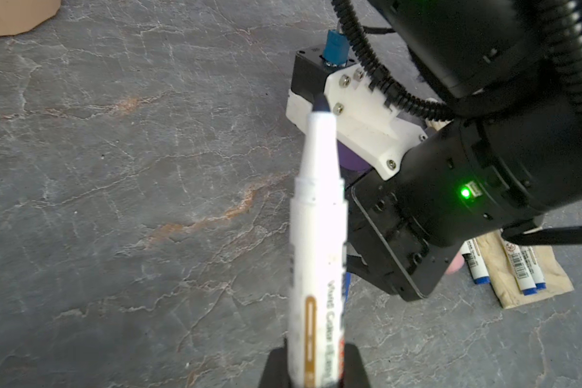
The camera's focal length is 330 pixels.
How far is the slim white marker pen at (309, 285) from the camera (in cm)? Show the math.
Real size ≈ 1.1 cm
Opposite edges: (292, 285), (342, 286)
Size in the image = sqrt((342 - 292)^2 + (286 - 285)^2) = 50 px
Distance from the camera = focal length * real size / size in the image = 330 * 1.1 / 50 = 7.3 cm
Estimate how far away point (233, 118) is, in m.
0.287
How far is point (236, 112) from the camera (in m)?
0.291
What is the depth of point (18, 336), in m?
0.168
